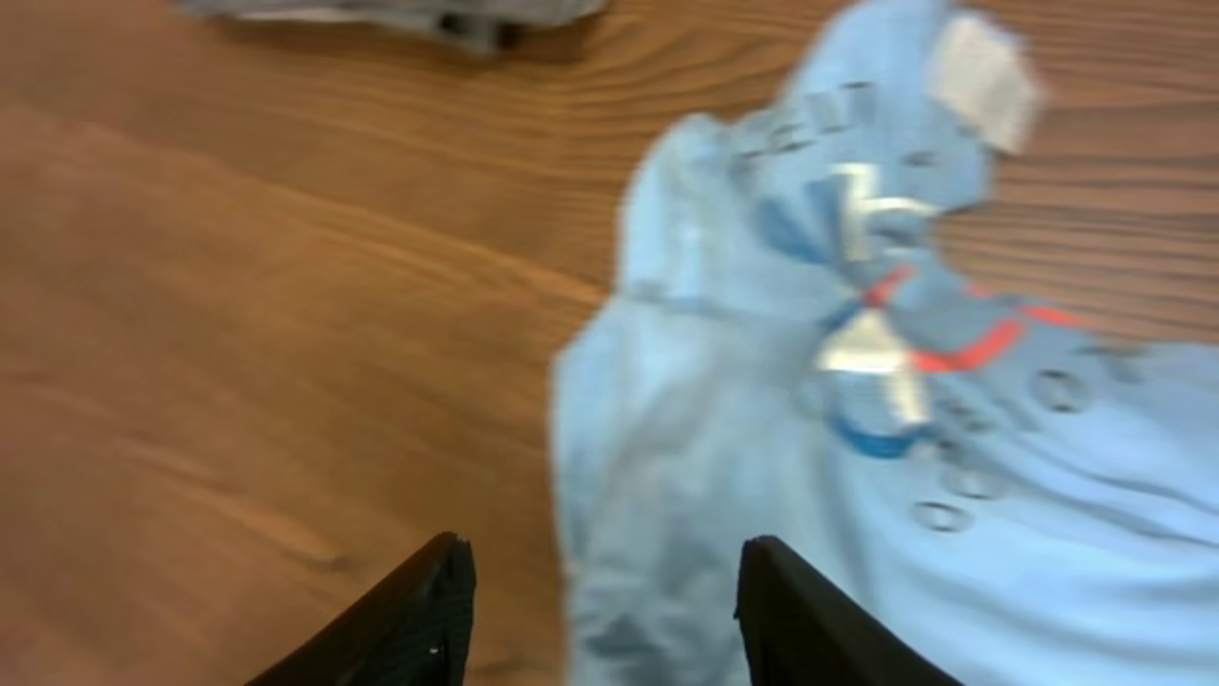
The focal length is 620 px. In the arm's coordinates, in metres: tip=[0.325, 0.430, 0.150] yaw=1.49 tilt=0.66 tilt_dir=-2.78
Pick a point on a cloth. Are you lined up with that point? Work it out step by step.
Cloth: pixel (1004, 521)
Going straight down, the gripper lands at: (727, 494)
Offset right in the picture ≈ 0.088 m
Offset up in the picture ≈ -0.005 m
Picture right, in the arm's axes = (cos(yaw), sin(yaw)) = (cos(1.49), sin(1.49)) = (0.081, 0.997)
Picture up, in the arm's axes = (-sin(yaw), cos(yaw)) = (-0.997, 0.081)
Move = offset right × picture right + offset up × picture up = 0.088 × (0.081, 0.997) + (-0.005) × (-0.997, 0.081) = (0.012, 0.087) m
New position = tip + move = (0.325, 0.430) + (0.012, 0.087) = (0.337, 0.517) m
Length of the move = √(0.012² + 0.087²) = 0.088 m
Lined up (within 0.02 m)? 0.088 ≥ 0.02, so no
